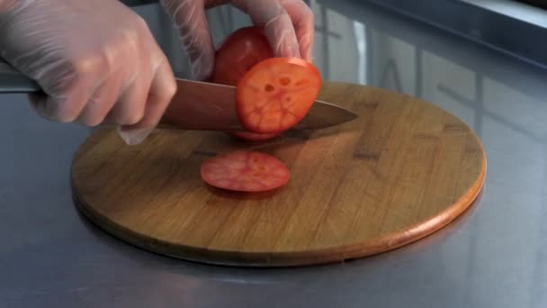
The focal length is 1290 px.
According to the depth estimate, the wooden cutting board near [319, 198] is 0.917 meters from the camera.
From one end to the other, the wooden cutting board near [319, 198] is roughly 0.295 meters.
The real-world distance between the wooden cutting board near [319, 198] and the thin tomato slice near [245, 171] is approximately 0.065 meters.
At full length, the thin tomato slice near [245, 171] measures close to 0.064 meters.
